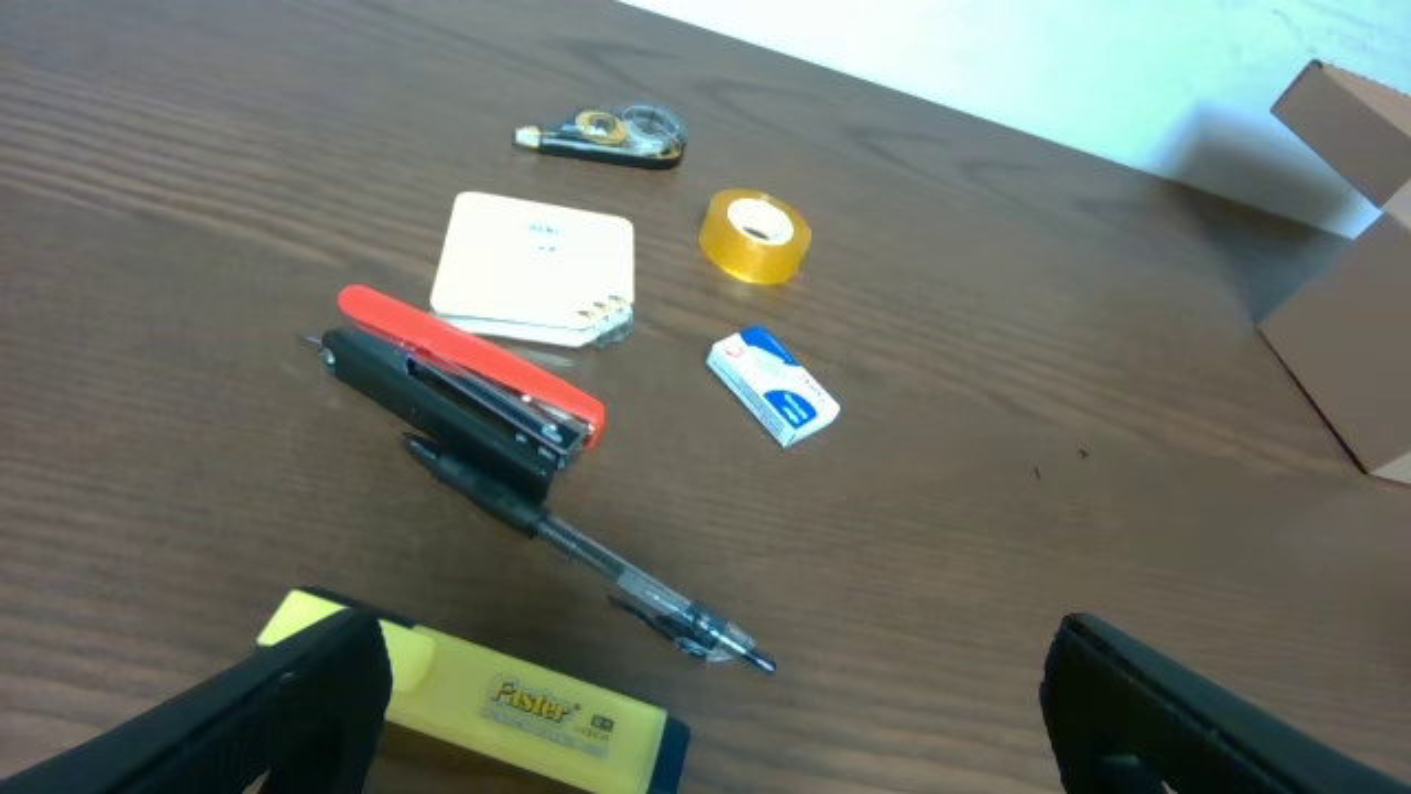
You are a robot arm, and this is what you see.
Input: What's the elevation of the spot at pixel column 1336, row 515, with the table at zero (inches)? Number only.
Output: 0.0
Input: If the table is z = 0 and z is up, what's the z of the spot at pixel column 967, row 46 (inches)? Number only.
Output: 1.8
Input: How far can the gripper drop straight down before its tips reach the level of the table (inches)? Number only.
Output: 5.0
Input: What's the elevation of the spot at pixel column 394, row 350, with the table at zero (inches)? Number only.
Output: 0.7
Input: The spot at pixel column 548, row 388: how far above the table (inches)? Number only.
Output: 0.8
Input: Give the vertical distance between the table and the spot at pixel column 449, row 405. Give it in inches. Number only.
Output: 0.7
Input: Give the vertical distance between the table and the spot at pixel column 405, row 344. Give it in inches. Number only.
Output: 0.7
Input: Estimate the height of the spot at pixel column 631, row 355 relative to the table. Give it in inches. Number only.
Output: 0.0
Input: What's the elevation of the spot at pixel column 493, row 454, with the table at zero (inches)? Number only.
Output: 0.7
